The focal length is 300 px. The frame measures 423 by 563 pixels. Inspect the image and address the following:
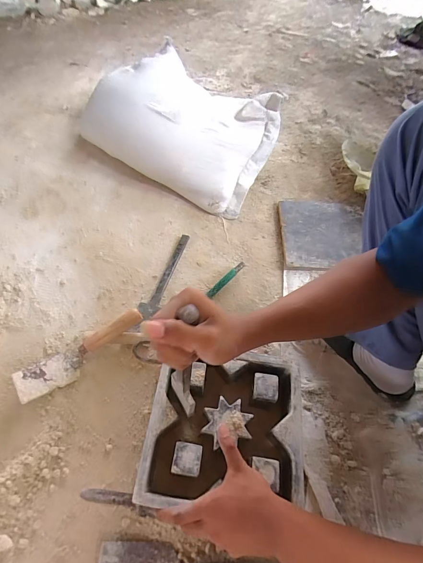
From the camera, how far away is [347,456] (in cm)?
54.1

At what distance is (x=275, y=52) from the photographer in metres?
1.791

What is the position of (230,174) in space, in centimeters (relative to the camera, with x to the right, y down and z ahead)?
(5.9, -32.6, 90.4)

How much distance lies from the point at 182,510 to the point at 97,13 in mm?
2316

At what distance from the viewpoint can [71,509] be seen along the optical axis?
0.496 metres

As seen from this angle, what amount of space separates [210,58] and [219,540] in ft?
6.223

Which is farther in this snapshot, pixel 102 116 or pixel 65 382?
pixel 102 116

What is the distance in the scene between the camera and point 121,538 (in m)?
0.476

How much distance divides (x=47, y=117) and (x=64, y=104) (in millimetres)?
84

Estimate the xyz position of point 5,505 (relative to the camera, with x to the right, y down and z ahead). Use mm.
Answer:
(-336, 367, 488)

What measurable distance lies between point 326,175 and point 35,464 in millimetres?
1088

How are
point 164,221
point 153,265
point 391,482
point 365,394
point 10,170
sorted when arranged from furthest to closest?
point 10,170 → point 164,221 → point 153,265 → point 365,394 → point 391,482

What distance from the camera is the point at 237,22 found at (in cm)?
210.8

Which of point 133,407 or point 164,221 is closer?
point 133,407

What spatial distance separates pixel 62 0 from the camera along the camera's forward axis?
1.948m

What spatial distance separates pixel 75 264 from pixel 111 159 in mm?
412

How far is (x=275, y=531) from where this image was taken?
1.110ft

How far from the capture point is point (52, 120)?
1.113 meters

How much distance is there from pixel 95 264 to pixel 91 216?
0.172 meters

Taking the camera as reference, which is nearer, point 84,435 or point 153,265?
point 84,435

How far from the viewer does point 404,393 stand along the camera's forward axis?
0.581 metres

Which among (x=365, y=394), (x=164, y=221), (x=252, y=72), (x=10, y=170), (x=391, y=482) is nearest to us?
(x=391, y=482)

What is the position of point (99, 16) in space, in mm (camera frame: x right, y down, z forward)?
(-626, -1488, 1676)
